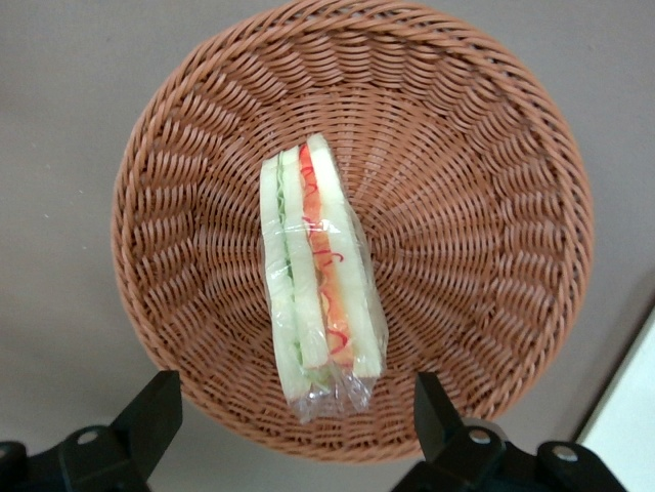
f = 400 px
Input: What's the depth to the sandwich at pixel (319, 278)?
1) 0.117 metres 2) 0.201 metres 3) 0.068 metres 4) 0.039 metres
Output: 2) 0.201 metres
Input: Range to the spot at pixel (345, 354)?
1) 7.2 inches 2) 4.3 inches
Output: 1) 7.2 inches
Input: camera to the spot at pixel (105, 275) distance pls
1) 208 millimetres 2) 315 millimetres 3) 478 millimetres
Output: 2) 315 millimetres
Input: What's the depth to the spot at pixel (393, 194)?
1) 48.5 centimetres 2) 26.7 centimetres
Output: 2) 26.7 centimetres
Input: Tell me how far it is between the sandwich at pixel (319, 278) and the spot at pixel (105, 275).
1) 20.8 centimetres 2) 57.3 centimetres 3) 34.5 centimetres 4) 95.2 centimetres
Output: 1) 20.8 centimetres
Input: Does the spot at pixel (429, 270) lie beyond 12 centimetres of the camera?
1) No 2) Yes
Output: 2) Yes
